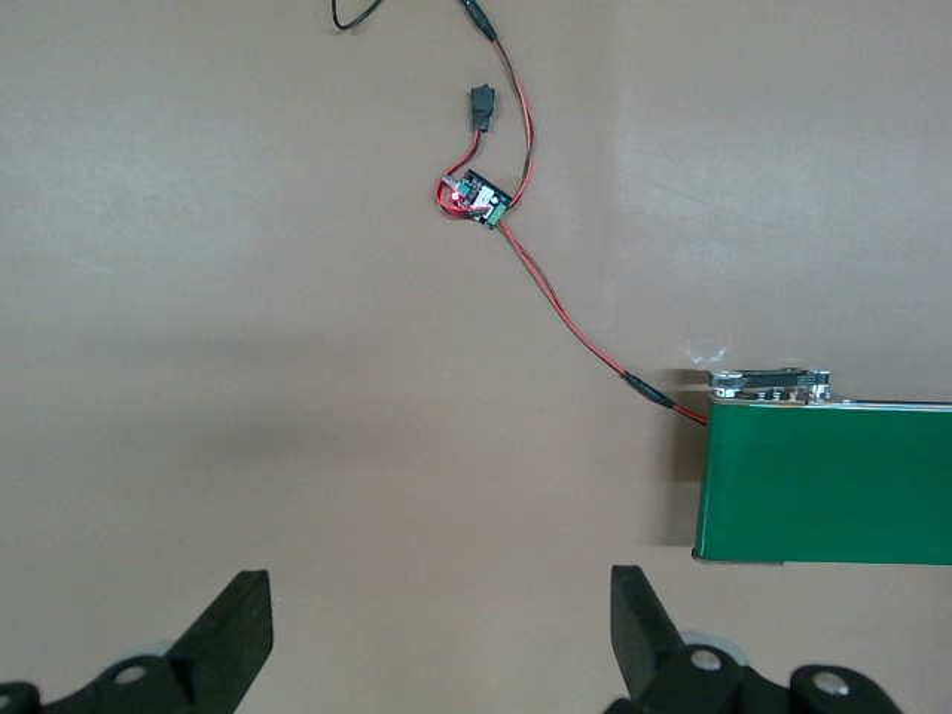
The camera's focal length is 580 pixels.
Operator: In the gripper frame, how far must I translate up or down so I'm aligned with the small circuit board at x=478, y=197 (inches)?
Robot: up: 7 inches
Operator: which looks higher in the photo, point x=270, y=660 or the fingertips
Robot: the fingertips
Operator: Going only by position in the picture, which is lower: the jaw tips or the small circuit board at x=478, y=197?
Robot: the jaw tips
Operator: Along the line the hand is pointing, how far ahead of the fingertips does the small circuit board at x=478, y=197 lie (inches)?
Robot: 15 inches
